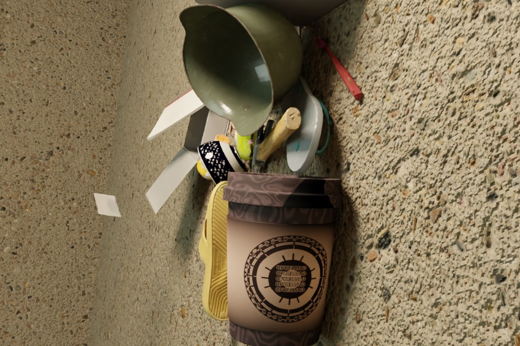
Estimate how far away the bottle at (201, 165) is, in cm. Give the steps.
Edges: (223, 134), (201, 176)
Real span ≈ 11.0 cm
Span in pixels = sqrt((223 - 201)^2 + (176 - 134)^2) = 47 px
Focal length ≈ 560 px
Depth = focal length * real span / span in pixels = 560 * 11.0 / 47 = 131.1 cm
